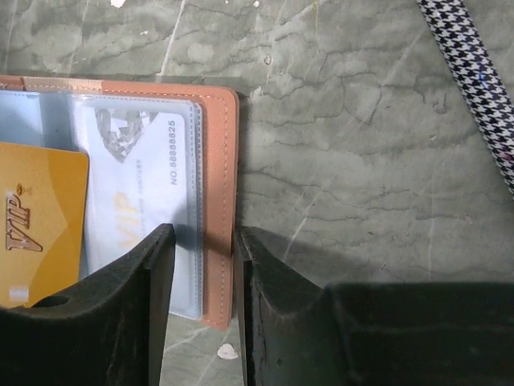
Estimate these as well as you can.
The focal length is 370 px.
Quick one: is the orange credit card at <16, 255> leftward of the tool tip? (yes/no) yes
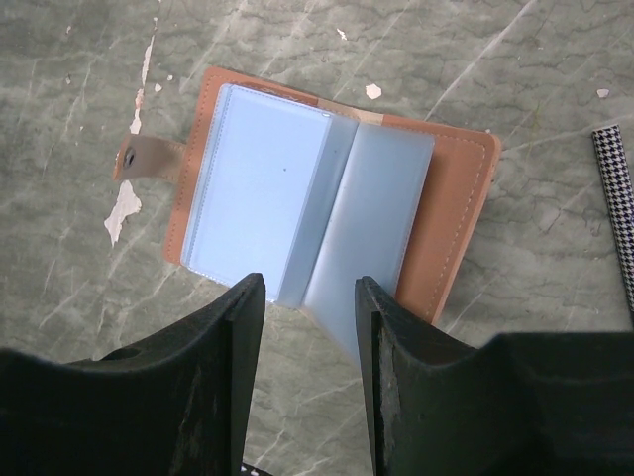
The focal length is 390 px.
Quick one: is the black-and-white houndstooth pen at <608, 143> leftward of the tool tip? (yes/no) no
